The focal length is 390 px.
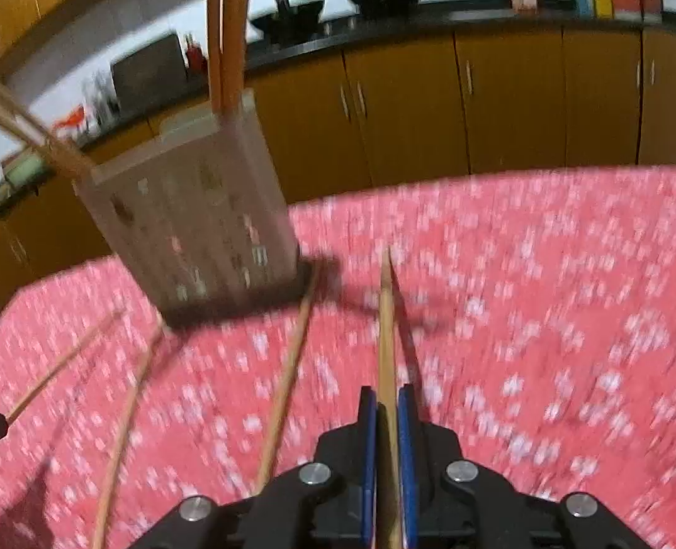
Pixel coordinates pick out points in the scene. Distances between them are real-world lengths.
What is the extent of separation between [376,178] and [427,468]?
1.42 m

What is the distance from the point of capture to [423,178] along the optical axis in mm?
1421

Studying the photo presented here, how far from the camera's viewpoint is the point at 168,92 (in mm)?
1435

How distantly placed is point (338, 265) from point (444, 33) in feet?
3.84

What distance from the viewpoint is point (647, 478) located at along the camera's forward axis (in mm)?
114

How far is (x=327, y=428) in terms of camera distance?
19.3cm

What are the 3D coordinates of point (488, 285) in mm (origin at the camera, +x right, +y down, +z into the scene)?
(101, 6, 248)

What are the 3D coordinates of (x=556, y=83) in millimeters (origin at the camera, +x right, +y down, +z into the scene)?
(778, -731, 1140)

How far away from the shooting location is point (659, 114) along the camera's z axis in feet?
3.67

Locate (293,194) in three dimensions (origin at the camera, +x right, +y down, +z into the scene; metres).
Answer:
(-0.175, -0.311, 1.470)

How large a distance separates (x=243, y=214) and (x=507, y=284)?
0.18 meters

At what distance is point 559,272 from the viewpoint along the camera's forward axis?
0.781ft

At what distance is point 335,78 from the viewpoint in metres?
1.20

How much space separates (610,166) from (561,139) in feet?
0.97

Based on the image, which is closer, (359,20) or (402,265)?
(402,265)

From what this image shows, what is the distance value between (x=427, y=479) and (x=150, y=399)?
0.772 ft

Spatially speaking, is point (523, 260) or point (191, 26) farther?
point (191, 26)

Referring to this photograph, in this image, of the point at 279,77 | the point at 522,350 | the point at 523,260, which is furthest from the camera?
the point at 279,77

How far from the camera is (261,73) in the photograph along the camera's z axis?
118.8 centimetres

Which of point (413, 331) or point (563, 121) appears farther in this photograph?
point (563, 121)

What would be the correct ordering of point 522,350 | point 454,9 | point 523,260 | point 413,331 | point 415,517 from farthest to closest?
point 454,9 → point 523,260 → point 413,331 → point 522,350 → point 415,517

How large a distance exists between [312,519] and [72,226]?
1972 mm

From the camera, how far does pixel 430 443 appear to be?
0.09 m
